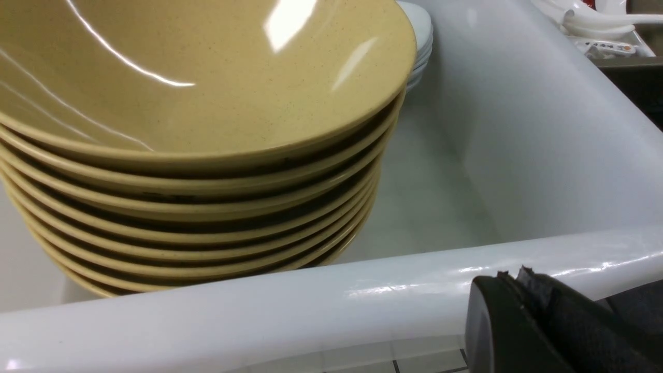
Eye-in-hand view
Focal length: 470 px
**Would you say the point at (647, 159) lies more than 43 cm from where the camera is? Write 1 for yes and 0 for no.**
0

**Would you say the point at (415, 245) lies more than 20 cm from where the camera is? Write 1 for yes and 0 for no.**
1

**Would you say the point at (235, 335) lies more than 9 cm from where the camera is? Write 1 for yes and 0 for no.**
1

